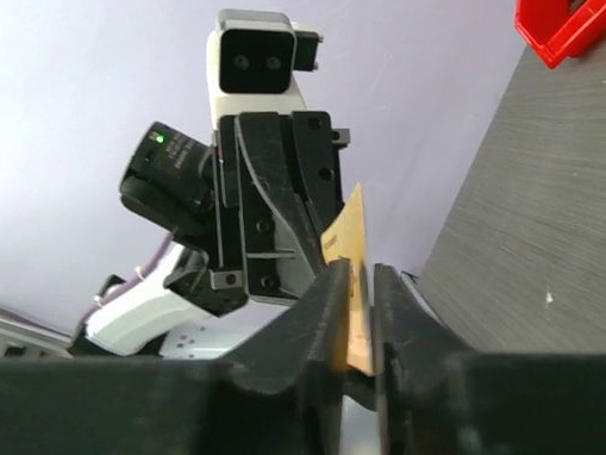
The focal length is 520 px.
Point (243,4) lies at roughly seven hundred thirty millimetres from the camera.
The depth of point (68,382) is thirty-five millimetres.
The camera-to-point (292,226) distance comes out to two hundred forty-one millimetres.
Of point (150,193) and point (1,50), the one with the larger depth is point (1,50).
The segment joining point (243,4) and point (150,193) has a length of four hundred seventy-five millimetres.
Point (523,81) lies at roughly six hundred sixty-seven millimetres from the camera.
